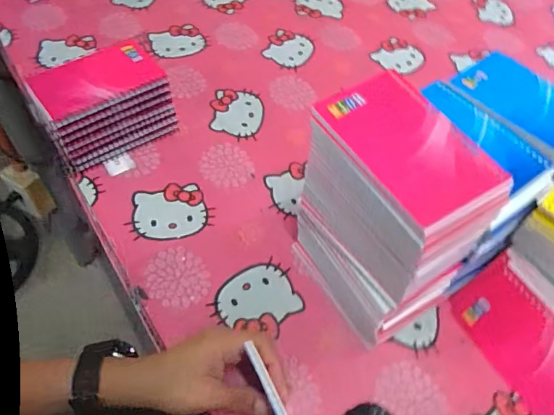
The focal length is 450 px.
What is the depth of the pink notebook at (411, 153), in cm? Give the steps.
Endpoints: (347, 87), (472, 211)
True size ~ 12.8 cm
Apparent size = sqrt((472 - 347)**2 + (211 - 87)**2) = 176 px
Distance = focal length * true size / apparent size = 450 * 12.8 / 176 = 32.7 cm
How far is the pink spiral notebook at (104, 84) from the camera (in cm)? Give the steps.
Endpoints: (39, 105), (152, 57)
True size ~ 13.6 cm
Apparent size = sqrt((152 - 39)**2 + (105 - 57)**2) = 123 px
Distance = focal length * true size / apparent size = 450 * 13.6 / 123 = 49.8 cm
